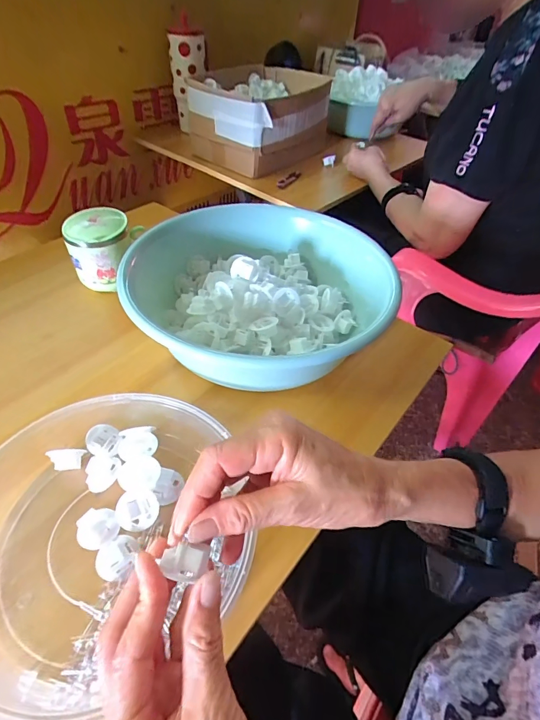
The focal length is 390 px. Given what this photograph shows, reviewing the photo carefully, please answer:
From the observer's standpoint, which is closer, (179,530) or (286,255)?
(179,530)

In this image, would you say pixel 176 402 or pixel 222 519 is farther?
pixel 176 402

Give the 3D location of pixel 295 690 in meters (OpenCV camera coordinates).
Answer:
(0.024, 0.315, 0.374)

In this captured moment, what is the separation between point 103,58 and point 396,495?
1.084m

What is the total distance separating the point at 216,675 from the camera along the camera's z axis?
0.608ft

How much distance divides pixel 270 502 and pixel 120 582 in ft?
0.537

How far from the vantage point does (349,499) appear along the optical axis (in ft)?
0.734

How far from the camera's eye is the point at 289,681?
38.3 cm

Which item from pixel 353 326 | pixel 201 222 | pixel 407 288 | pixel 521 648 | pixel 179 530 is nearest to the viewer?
pixel 179 530

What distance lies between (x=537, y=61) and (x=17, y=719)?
78.1 centimetres

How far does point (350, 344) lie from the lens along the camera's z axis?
1.169ft

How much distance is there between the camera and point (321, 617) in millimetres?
448

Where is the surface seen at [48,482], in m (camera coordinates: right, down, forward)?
(-0.200, 0.111, 0.356)

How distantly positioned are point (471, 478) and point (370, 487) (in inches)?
3.89

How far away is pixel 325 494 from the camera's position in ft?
0.721

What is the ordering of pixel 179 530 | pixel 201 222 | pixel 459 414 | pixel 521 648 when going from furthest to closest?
1. pixel 459 414
2. pixel 201 222
3. pixel 521 648
4. pixel 179 530

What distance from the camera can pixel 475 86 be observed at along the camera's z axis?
511 millimetres

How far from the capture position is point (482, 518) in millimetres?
275

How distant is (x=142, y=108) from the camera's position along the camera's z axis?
3.256 feet

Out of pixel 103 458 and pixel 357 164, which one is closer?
pixel 103 458

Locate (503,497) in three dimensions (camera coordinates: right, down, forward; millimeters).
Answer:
(167, 98, 281)

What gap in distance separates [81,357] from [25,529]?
0.209m

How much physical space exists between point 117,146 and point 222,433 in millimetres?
921
